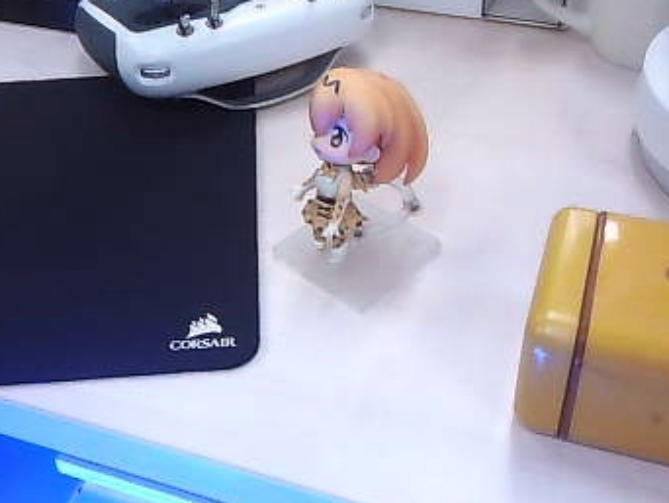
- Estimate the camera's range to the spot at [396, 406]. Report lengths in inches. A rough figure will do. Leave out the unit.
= 15
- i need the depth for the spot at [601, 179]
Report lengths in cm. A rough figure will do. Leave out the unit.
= 49
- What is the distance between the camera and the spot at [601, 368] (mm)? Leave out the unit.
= 321
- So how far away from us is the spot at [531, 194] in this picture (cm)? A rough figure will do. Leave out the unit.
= 48
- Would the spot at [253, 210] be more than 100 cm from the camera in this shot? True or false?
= False
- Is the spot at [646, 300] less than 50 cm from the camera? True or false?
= True
